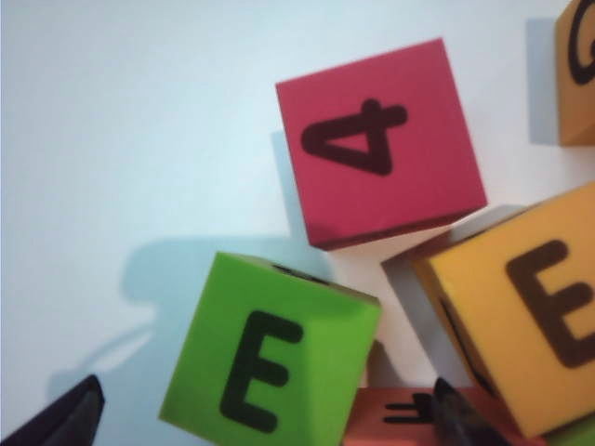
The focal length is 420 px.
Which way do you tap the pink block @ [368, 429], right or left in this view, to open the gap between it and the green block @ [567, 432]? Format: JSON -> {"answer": "left"}
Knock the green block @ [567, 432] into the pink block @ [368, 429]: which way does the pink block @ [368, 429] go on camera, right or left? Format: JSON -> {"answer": "left"}
